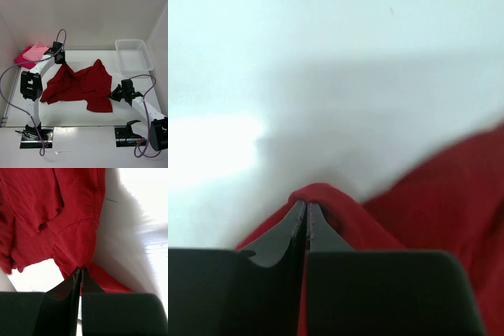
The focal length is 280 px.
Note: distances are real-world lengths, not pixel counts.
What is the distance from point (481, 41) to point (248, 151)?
8.98 inches

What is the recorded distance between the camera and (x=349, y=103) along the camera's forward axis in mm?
241

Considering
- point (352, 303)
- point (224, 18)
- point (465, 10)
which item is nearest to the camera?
point (352, 303)

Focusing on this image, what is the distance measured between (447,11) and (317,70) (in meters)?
0.124

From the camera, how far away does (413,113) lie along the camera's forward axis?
0.253 metres

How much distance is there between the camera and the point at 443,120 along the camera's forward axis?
0.259 metres

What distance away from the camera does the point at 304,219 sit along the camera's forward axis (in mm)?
113

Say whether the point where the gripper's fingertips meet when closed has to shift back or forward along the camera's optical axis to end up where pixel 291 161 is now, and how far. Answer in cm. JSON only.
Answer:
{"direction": "forward", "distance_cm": 9.1}

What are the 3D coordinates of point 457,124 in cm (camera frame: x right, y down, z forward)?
(11.3, -4.0, 26.3)

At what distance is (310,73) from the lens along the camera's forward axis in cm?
23.1

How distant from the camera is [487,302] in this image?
267 mm

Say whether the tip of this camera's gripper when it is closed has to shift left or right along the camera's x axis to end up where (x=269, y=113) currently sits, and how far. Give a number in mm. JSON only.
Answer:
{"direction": "left", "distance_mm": 40}

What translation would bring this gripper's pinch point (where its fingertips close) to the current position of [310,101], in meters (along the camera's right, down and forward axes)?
(-0.006, -0.075, 0.086)

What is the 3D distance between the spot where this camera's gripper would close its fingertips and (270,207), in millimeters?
106

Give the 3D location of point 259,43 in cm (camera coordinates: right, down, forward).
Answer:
(-6.2, -10.1, 21.9)

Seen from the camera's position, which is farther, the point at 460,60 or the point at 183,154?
the point at 460,60

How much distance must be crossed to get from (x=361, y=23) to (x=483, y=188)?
181 millimetres

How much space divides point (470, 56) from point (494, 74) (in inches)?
1.16

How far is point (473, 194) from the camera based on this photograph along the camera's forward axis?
254 mm

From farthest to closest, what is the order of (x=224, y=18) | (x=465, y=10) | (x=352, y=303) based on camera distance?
1. (x=465, y=10)
2. (x=224, y=18)
3. (x=352, y=303)

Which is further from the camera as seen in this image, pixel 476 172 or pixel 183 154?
pixel 476 172

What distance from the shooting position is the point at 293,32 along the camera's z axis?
8.76 inches

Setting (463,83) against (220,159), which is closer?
(220,159)

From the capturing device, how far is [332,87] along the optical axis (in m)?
0.236

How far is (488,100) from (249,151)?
0.224m

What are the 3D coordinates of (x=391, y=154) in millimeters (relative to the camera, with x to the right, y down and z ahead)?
(50, -12, 256)

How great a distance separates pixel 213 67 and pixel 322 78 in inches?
3.52
